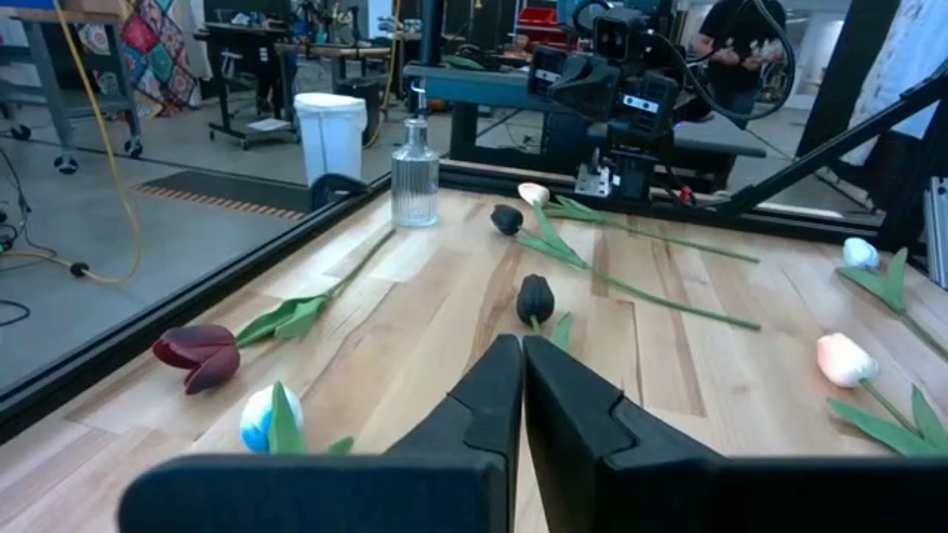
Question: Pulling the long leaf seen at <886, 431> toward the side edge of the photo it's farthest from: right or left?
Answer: left

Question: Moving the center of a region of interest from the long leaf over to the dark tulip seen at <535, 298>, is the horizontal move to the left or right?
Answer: left

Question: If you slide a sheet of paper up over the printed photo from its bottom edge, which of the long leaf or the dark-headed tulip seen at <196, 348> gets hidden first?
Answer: the long leaf

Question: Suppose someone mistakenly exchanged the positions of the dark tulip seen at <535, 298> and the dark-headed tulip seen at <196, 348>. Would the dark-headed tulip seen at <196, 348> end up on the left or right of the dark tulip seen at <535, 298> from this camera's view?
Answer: right

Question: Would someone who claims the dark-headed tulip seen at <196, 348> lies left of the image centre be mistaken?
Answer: no

